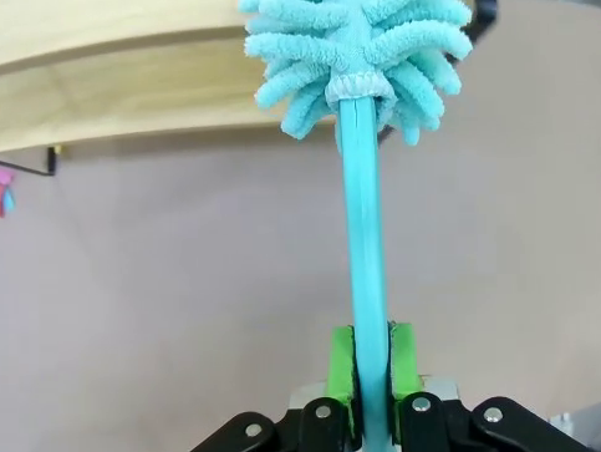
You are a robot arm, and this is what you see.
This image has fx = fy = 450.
depth from camera for point (541, 49)
Answer:
53.8 cm
depth from camera for point (183, 91)
Answer:
36.5 cm
depth from camera for point (278, 381)
Answer:
52.4 cm
